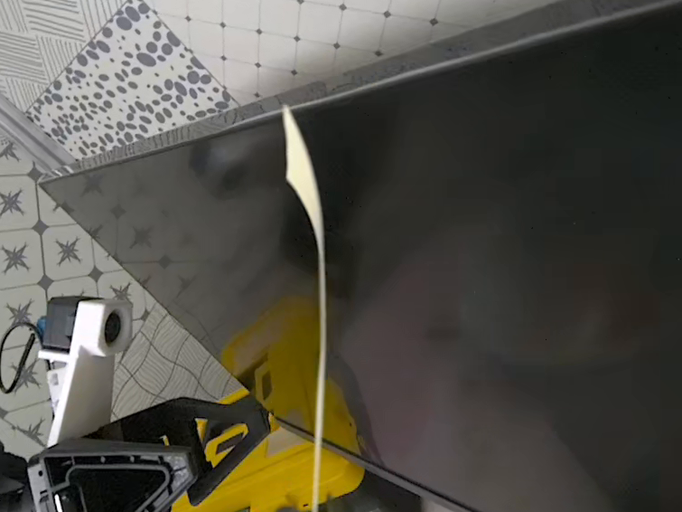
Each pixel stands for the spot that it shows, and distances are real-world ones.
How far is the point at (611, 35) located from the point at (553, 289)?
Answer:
9.7 centimetres
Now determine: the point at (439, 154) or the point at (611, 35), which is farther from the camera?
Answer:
the point at (439, 154)
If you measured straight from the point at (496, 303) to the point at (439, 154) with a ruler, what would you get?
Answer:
7.1 centimetres
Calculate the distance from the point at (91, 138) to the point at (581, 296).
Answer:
85.2 centimetres
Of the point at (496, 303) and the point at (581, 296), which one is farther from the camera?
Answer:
the point at (496, 303)
